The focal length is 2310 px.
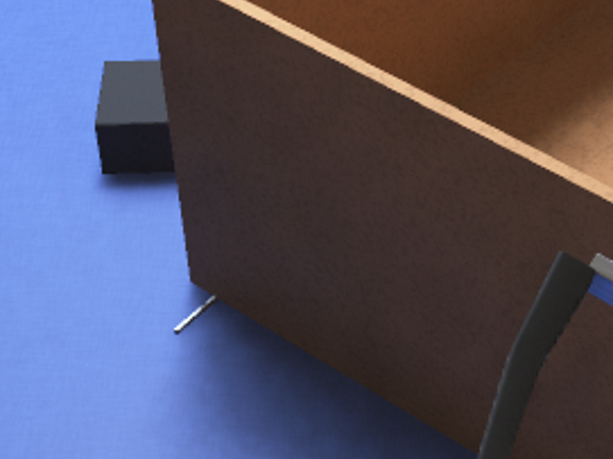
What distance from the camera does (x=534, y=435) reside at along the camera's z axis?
1172 mm

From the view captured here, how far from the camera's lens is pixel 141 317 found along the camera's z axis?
1.32m

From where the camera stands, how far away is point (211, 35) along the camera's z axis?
1.19 meters

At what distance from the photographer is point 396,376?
123.7 centimetres

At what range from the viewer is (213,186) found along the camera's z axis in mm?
1268
